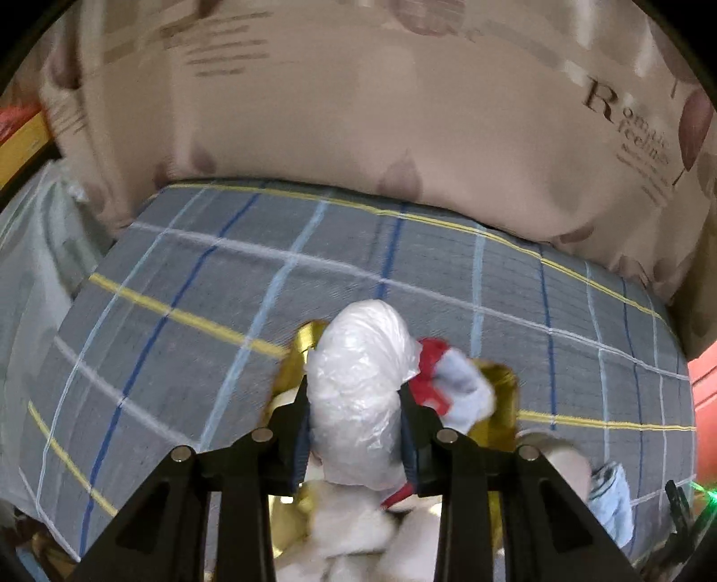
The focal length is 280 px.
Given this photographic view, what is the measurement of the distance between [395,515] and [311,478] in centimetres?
5.8

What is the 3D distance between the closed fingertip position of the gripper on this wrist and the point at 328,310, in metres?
0.137

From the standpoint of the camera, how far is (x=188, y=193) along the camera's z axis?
0.359 meters

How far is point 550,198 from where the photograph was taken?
262mm

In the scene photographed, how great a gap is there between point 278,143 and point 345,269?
0.596ft

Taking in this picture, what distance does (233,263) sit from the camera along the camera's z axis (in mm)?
284

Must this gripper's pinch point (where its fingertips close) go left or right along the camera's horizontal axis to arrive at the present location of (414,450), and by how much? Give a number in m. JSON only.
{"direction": "right", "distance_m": 0.019}

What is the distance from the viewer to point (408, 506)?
0.446 feet

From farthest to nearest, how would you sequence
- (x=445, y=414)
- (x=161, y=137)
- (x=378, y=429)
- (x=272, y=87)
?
(x=161, y=137)
(x=272, y=87)
(x=445, y=414)
(x=378, y=429)

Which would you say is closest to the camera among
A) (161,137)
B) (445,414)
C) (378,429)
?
(378,429)

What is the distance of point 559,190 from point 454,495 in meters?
0.358

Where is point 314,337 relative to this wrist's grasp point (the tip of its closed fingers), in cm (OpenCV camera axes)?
(-2.8, -1.4, 6.4)

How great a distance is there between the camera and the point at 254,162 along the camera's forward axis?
1.048 ft

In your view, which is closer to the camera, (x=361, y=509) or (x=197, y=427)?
(x=361, y=509)

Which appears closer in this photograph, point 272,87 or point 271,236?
point 272,87

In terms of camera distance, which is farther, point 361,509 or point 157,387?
point 157,387

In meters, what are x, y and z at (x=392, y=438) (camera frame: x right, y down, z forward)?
(0.015, 0.051, 0.098)

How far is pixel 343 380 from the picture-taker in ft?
0.342

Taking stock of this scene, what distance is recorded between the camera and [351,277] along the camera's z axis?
0.933 ft

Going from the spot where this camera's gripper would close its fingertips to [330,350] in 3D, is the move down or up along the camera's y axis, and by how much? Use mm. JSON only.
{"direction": "up", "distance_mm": 18}

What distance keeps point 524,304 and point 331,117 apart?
1.007 feet

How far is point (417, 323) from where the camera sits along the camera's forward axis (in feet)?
0.856

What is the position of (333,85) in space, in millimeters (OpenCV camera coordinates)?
(-21, -228, 211)

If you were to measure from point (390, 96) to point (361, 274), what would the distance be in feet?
0.643

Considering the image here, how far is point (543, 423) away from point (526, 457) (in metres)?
0.214

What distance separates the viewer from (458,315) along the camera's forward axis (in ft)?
0.884

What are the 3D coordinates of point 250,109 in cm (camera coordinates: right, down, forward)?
(-12.0, -23.3, 24.1)
